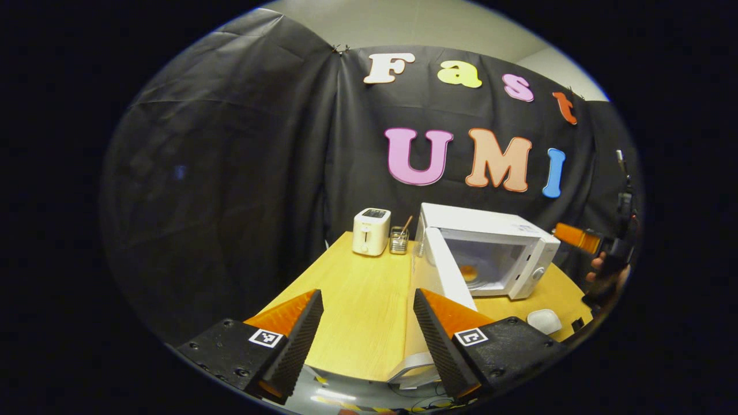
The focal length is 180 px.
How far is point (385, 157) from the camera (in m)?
0.836
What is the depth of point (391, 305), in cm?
42.3
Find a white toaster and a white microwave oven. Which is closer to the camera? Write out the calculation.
White toaster: at (371, 231), depth ≈ 64.4 cm
White microwave oven: at (489, 231), depth ≈ 36.2 cm
Depths: 36.2 < 64.4
Closer: white microwave oven
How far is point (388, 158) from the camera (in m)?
0.834
